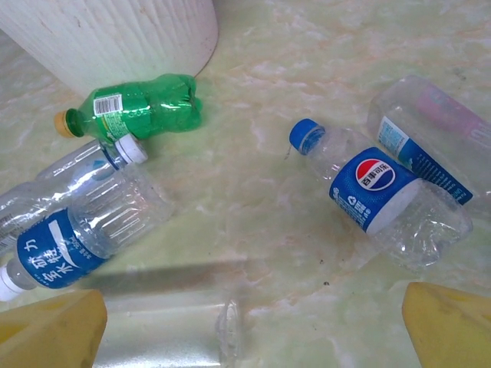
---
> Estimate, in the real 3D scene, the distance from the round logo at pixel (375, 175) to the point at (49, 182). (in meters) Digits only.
0.29
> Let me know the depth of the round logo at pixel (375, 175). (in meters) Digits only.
0.21
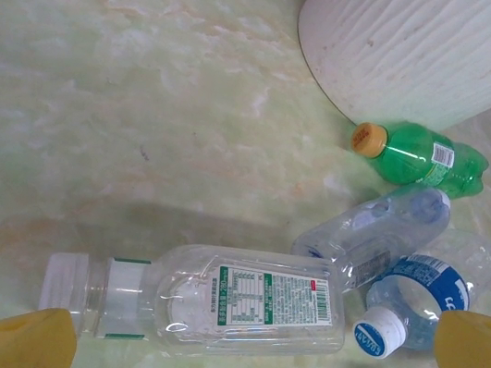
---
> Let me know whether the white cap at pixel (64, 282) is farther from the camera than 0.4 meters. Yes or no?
no
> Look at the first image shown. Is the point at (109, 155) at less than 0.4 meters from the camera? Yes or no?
yes
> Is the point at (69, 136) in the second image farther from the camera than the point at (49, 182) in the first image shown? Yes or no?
no
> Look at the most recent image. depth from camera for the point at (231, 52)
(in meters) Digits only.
0.34
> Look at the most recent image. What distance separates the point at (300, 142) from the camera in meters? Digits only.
0.34
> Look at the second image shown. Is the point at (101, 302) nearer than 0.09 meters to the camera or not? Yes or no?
no
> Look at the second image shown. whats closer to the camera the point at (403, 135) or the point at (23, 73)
point at (23, 73)
